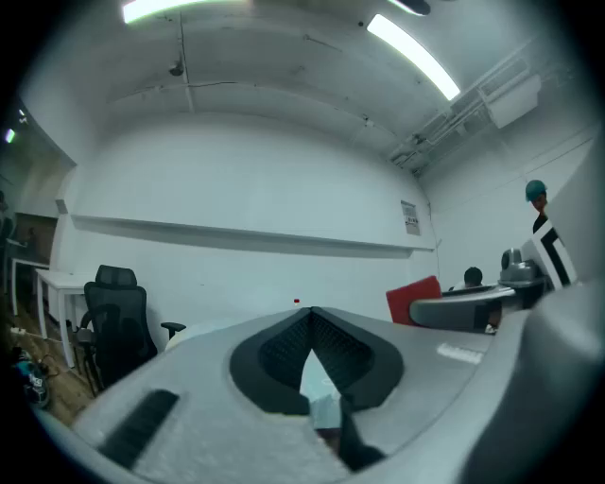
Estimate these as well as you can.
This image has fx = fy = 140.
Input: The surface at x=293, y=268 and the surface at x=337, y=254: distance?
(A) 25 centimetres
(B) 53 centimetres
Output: (B)
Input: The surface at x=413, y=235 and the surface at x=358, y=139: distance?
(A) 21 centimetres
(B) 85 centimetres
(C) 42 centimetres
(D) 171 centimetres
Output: (D)
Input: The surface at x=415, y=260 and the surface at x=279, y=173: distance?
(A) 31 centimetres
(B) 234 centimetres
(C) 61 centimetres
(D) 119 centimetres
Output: (B)
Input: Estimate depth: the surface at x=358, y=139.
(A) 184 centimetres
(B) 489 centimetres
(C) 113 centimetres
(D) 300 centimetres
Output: (A)
